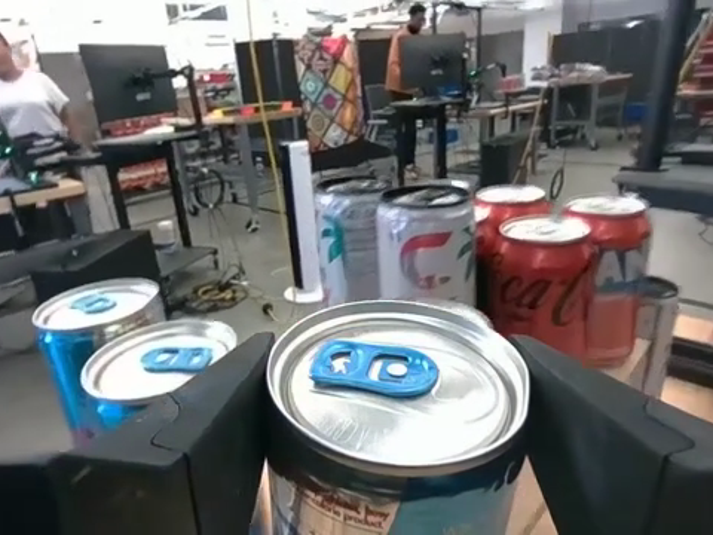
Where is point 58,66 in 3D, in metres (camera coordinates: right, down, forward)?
(-2.339, -1.579, 3.715)

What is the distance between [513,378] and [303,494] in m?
0.045

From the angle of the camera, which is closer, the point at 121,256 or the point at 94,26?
the point at 121,256

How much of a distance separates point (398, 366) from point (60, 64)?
459.8 cm

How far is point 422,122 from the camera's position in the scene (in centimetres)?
456.5

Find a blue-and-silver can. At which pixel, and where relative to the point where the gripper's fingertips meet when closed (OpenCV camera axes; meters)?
(398, 390), offset (-0.001, 0.002, -0.024)

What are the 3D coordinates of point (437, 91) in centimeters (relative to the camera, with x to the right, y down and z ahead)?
(67.1, -146.5, 402.4)

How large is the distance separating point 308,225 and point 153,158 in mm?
1255

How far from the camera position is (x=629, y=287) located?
34.8cm

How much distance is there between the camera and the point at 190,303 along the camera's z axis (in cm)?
290.1

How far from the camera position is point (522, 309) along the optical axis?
30.5cm

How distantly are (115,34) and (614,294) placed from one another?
17.496 feet

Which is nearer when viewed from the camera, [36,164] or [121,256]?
[121,256]

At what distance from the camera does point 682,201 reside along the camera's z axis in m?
0.909

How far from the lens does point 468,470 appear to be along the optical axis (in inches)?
2.90

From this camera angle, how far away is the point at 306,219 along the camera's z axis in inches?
107.06

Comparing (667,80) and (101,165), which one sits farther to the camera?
(101,165)

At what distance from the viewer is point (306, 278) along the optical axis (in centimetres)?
283.0
